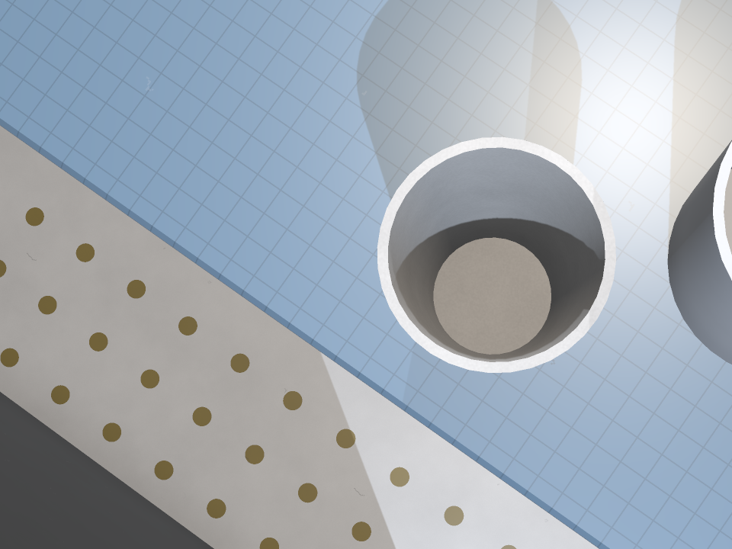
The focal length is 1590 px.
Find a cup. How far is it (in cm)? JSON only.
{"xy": [496, 255], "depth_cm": 54.7}
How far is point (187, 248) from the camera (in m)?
0.56
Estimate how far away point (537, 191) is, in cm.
47.7
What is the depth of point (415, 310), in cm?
48.0
